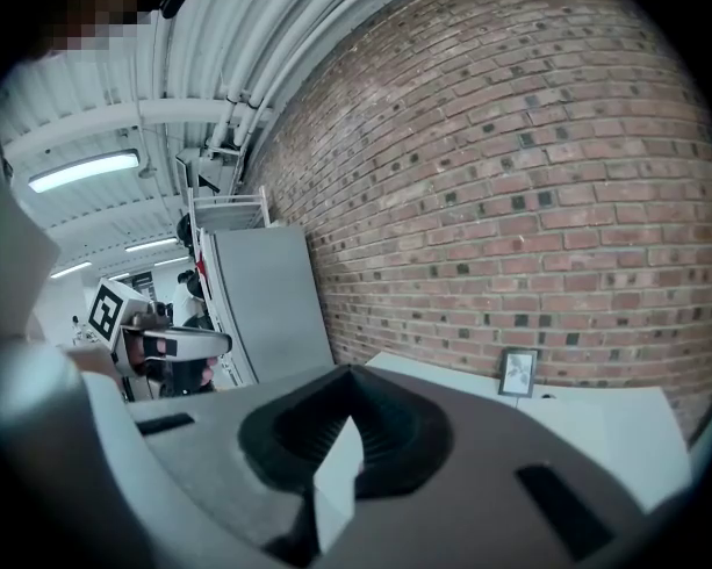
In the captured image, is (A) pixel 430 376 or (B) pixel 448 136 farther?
(A) pixel 430 376

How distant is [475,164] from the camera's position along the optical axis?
16.18 inches

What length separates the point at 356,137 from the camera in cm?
66.4

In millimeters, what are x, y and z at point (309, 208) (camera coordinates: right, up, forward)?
(-291, 476, 1026)

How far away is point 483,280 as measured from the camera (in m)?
0.491

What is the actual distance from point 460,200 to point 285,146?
1299mm

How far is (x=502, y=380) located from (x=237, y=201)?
1.902 metres

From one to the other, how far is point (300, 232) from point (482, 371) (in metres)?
1.124

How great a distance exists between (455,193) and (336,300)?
0.821m

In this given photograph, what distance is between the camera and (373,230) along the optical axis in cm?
74.6

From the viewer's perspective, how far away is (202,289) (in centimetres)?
98.3

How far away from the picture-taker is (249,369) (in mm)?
753

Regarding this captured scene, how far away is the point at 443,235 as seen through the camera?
1.801 feet

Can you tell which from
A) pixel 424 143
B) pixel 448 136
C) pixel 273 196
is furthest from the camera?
pixel 273 196

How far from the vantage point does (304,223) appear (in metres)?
1.099

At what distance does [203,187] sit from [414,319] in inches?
92.59

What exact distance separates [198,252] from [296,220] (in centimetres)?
73.7

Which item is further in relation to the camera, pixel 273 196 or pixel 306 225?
pixel 273 196

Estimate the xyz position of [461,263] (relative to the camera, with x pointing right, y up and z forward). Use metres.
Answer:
(0.351, 0.071, 0.529)

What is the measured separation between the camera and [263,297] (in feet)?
2.732

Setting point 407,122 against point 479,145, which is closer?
point 479,145

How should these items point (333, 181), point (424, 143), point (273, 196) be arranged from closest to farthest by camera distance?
point (424, 143) → point (333, 181) → point (273, 196)

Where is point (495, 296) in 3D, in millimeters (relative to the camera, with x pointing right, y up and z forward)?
(446, -40, 475)
